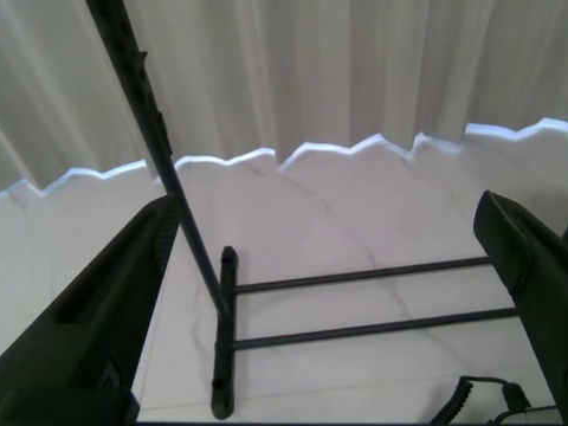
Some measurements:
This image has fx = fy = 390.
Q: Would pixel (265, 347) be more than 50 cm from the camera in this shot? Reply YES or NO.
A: YES
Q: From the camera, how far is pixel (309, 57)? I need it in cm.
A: 110.8
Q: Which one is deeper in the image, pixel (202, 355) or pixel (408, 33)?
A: pixel (408, 33)
